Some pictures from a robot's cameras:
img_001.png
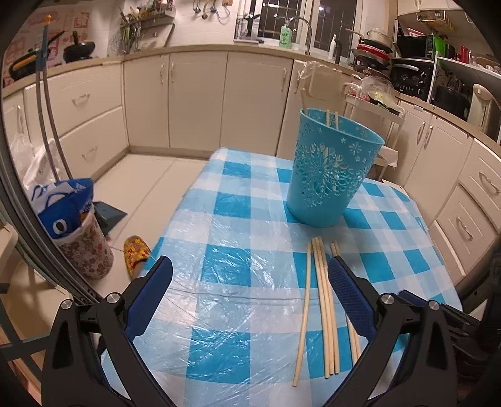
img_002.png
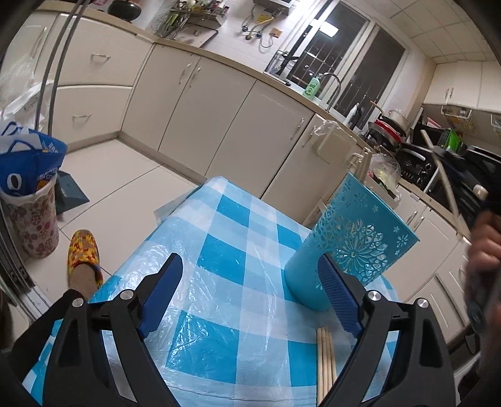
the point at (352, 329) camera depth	6.1 centimeters
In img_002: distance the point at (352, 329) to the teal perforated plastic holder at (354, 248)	13.0 centimeters
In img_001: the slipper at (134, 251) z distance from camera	56.8 centimeters
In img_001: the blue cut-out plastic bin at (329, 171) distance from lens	22.8 centimeters
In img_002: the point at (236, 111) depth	100.3 centimeters
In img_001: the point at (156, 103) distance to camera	105.3 centimeters
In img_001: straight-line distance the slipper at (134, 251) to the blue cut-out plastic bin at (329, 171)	63.5 centimeters
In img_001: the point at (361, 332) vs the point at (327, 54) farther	the point at (327, 54)
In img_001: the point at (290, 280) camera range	21.6 centimeters
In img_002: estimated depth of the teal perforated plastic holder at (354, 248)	17.4 centimeters
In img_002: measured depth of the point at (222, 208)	30.5 centimeters
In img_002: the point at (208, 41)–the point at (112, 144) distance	116.8 centimeters
